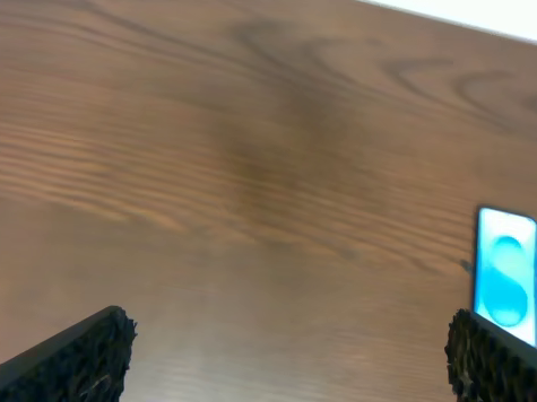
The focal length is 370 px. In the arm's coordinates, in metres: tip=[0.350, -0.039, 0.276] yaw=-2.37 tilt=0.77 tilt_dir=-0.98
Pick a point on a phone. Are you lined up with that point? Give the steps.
Phone: pixel (508, 230)
Spot straight below the gripper: (243, 315)
Offset right in the image ≈ 0.297 m
Offset up in the image ≈ 0.093 m
Image right, in the arm's axes = (cos(yaw), sin(yaw)) = (cos(-2.37), sin(-2.37)) = (-0.717, -0.697)
Image up, in the arm's axes = (-sin(yaw), cos(yaw)) = (0.697, -0.717)
Move = offset right · image right + offset up · image up = 0.297 · (-0.717, -0.697) + 0.093 · (0.697, -0.717) = (-0.148, -0.274) m
Target = tip + move = (0.350, -0.039) + (-0.148, -0.274) = (0.202, -0.313) m
Distance to move = √((-0.148)² + (-0.274)²) = 0.311 m
Lined up (within 0.02 m)? 0.311 ≥ 0.02, so no
